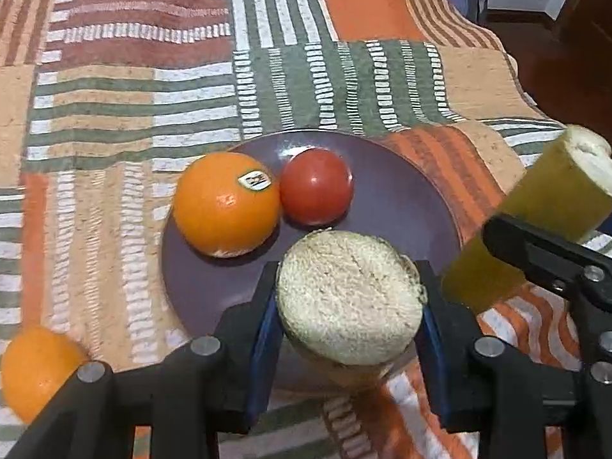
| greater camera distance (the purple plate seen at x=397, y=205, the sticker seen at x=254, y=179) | purple plate |
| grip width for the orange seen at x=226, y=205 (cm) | 6 |
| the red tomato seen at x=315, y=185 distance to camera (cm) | 24 |
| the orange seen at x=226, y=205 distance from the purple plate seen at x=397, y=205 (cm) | 12 |
